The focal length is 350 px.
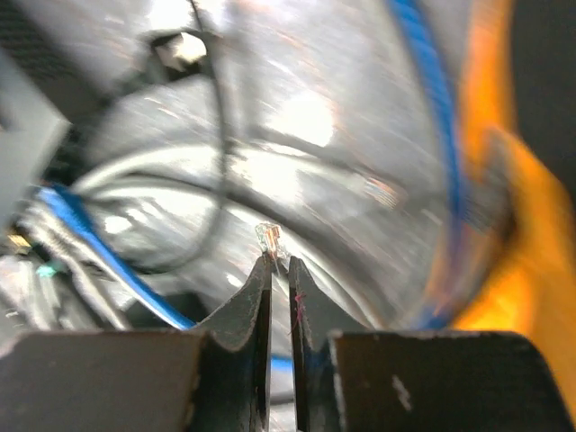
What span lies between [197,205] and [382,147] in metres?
0.105

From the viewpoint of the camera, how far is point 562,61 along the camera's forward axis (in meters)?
0.122

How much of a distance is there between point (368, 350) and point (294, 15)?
5.51 inches

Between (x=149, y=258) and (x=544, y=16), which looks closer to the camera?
(x=544, y=16)

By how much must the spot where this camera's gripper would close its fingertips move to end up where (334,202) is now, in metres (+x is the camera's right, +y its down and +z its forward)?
(0.026, -0.028, 0.025)

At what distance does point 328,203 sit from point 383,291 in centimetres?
6.0

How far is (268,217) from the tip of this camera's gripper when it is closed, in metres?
0.046

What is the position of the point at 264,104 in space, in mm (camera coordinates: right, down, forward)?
(-10, -51, 160)

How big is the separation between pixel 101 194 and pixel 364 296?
16.4cm

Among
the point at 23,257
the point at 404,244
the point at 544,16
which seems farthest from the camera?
the point at 23,257

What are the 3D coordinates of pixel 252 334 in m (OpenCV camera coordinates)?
(-0.007, 0.024, 0.071)

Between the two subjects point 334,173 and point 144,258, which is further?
point 144,258

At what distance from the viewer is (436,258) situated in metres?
0.174

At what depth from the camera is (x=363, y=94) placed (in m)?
0.146

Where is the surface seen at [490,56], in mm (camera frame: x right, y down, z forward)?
(75, -59, 127)

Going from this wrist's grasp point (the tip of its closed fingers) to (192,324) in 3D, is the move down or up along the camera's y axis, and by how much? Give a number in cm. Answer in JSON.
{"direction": "down", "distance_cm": 4.1}

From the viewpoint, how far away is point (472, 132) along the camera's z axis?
14.1 centimetres

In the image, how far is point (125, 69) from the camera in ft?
0.555

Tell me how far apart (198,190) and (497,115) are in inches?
5.69

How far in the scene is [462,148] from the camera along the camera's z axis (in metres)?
0.145

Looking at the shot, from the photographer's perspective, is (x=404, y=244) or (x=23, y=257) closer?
(x=404, y=244)

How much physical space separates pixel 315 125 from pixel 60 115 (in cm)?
11.2

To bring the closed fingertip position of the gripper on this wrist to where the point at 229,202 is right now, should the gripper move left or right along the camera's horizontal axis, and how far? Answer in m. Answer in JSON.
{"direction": "left", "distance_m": 0.029}

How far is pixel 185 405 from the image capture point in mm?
30

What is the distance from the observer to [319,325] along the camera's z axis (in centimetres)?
7.9

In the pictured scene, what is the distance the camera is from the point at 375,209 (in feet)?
0.558

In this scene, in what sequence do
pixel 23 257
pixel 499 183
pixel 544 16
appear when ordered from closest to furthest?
1. pixel 544 16
2. pixel 499 183
3. pixel 23 257
